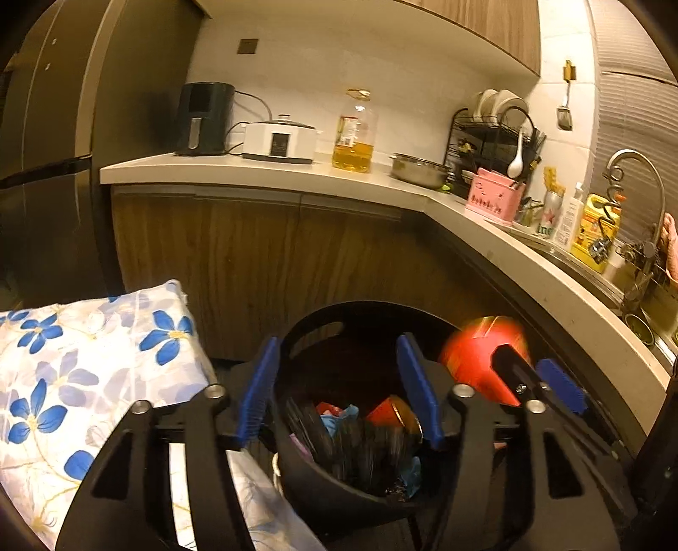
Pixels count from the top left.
Operator: depth of the bin at 322,492
[A] 7.3 cm [B] 22.4 cm [C] 12.7 cm [D] 39.3 cm
Robot: [C]
Operator: Let me know the depth of pixel 389,123.
[A] 49.2 cm [B] 106.5 cm
Robot: [B]
Operator: i need the depth for pixel 370,59
[A] 43.3 cm [B] 89.8 cm
Robot: [B]
Operator: Check the photo: how much farther is pixel 434,187 than pixel 227,216?
[A] 17.6 cm [B] 35.1 cm [C] 4.4 cm [D] 8.8 cm
Robot: [B]
Operator: is pixel 254,103 further away than 50 cm from cam
[A] No [B] Yes
Robot: [B]
Operator: If I'm looking through this camera, how far away is pixel 322,483?
[A] 22.5 cm [B] 41.7 cm [C] 6.6 cm [D] 12.2 cm
Robot: [D]
Operator: How far is pixel 343,352 from me, looking through this camera?
[A] 31.4 cm [B] 18.8 cm
Robot: [A]
Operator: Could you work out the distance between pixel 343,352 and the bin at 322,492?
[A] 60.3 cm [B] 19.3 cm [C] 34.1 cm [D] 10.9 cm
Robot: [B]
